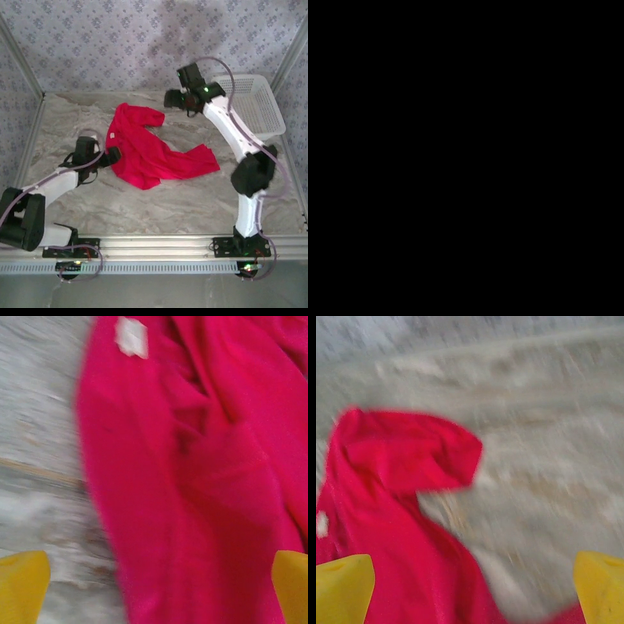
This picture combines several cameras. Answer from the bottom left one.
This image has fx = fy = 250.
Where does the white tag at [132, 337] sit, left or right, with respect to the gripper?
Left
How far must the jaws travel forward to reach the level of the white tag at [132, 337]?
124mm
